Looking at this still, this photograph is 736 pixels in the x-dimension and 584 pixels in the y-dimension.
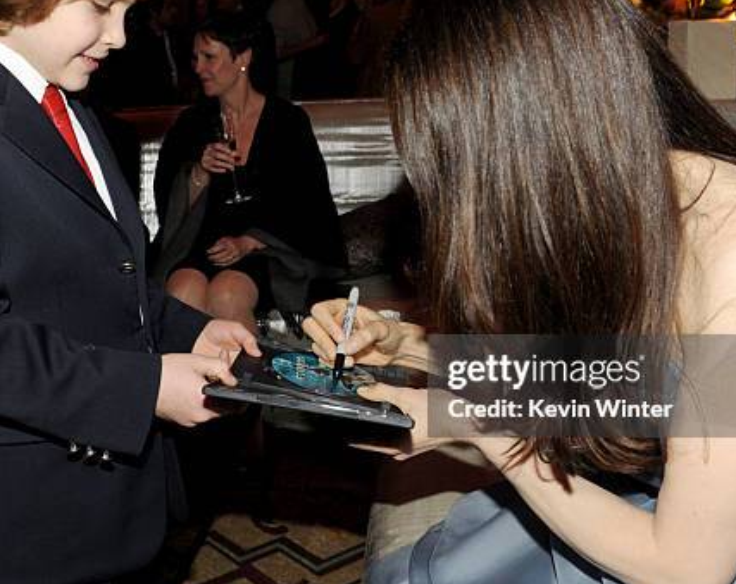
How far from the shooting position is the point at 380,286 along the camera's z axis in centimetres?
354

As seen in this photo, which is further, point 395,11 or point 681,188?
point 395,11

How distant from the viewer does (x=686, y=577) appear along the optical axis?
120 centimetres

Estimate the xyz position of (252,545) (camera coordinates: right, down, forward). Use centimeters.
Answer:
(-34, 74, 280)

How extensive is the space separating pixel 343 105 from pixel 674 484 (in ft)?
10.6

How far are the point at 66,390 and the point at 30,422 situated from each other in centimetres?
7

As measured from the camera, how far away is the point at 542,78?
3.72ft

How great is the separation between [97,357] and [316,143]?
226 cm

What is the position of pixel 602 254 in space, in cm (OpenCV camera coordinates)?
(29, -5, 119)

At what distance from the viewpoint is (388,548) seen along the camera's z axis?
1.74 m

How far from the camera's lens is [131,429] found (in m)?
1.36

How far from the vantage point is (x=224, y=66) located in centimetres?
340

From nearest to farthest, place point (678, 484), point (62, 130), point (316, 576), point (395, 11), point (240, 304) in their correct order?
1. point (678, 484)
2. point (62, 130)
3. point (316, 576)
4. point (240, 304)
5. point (395, 11)

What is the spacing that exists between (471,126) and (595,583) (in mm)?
678

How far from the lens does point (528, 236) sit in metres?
1.19

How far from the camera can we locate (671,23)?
2495mm

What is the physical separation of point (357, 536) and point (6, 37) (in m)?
1.94

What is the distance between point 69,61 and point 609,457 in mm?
955

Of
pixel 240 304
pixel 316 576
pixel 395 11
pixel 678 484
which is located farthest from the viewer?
pixel 395 11

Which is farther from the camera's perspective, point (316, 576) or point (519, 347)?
point (316, 576)

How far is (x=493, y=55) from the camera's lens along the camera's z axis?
3.73 feet

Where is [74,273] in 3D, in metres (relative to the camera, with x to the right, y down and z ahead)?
(-0.42, -0.03, 1.34)

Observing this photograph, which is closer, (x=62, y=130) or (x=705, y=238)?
(x=705, y=238)
